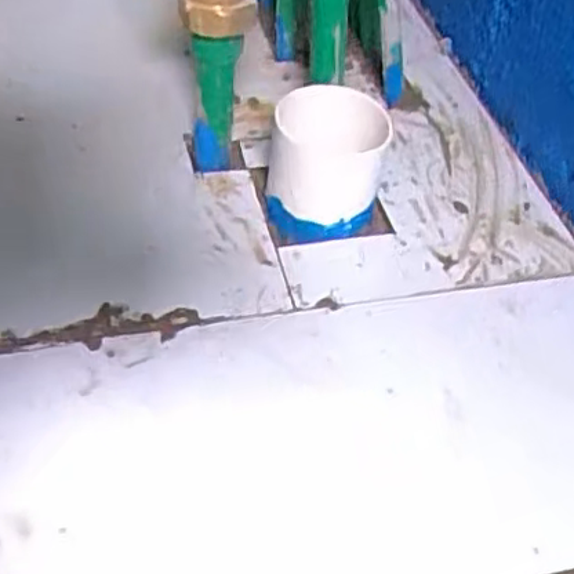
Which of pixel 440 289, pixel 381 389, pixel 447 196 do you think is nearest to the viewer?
pixel 381 389

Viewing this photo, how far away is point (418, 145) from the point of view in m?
0.589

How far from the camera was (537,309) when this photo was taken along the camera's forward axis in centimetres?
47.9

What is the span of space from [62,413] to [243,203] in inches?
7.35

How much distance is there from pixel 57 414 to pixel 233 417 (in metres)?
0.092

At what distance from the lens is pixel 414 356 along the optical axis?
45.2cm

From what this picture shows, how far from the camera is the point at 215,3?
45.8 cm

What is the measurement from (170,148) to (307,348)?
198 mm

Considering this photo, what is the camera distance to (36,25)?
3.838ft

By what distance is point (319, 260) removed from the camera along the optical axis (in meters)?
0.495

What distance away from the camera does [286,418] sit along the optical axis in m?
0.424

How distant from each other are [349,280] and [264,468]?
139 mm

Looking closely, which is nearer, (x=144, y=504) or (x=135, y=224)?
(x=144, y=504)

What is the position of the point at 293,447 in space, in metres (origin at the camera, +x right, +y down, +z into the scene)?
(0.003, 0.085, 0.412)

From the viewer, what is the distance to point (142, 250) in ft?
1.679

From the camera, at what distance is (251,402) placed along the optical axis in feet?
1.402

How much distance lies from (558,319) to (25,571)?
32.6 cm

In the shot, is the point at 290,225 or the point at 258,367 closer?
the point at 258,367

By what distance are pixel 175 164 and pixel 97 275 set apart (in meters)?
0.108

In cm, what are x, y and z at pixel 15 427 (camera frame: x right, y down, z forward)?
(-13.9, 7.2, 40.2)

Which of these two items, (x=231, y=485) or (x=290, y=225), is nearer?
(x=231, y=485)

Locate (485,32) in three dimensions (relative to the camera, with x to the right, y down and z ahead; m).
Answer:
(0.165, -0.212, 0.635)

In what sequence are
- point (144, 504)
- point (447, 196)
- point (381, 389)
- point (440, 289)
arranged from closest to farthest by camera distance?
point (144, 504), point (381, 389), point (440, 289), point (447, 196)
